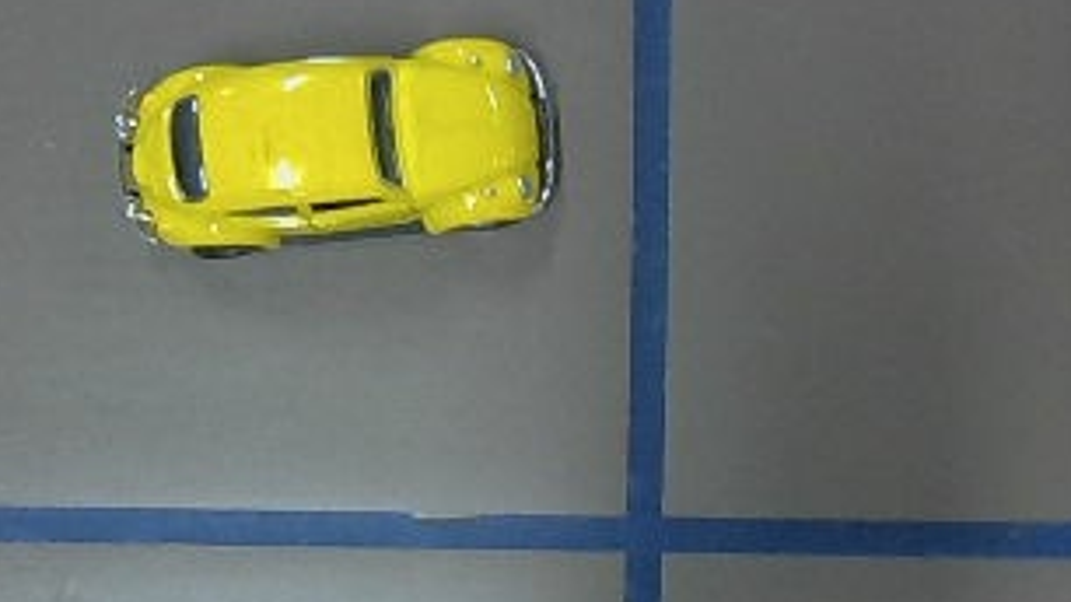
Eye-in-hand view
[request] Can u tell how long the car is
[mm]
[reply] approx. 111 millimetres
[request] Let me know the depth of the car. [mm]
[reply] approx. 406 millimetres
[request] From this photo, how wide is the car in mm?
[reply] approx. 43 millimetres
